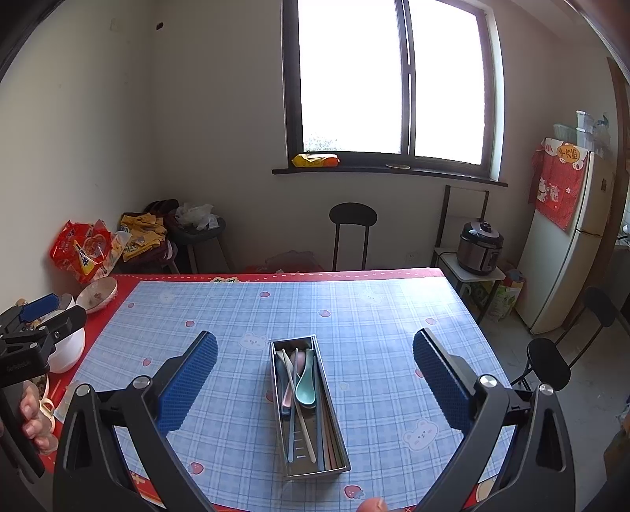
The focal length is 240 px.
So how far is the metal utensil tray seen at (309, 406) from the black stool seen at (353, 214)? Tell me briefly. Approximately 39.5 inches.
From this vantage point, how far off is the spot at pixel (245, 462)? Tell me briefly. Approximately 11.1 inches.
Tell me the distance from the viewpoint to the metal utensil tray seen at (309, 406). Answer in a sentence. It's about 14.2 inches away.
Estimate, in the real 3D scene, the distance from the spot at pixel (393, 327) to the rice cooker seen at (481, 246). Answer in a sentence. My estimate is 37.3 inches.
is the pink spoon seen at (287, 398) behind the spot at pixel (375, 114) depth-wise no
Which has the larger depth value, the black stool seen at (353, 214) or the spot at pixel (393, 327)? Tell me briefly. Looks like the black stool seen at (353, 214).
Depth estimate for the rice cooker seen at (481, 246), please. Answer in a sentence. The camera is 43.1 inches from the rice cooker seen at (481, 246).
For this image, is the camera closer to the spot at pixel (243, 420) or not, when compared with the spot at pixel (289, 369)? yes
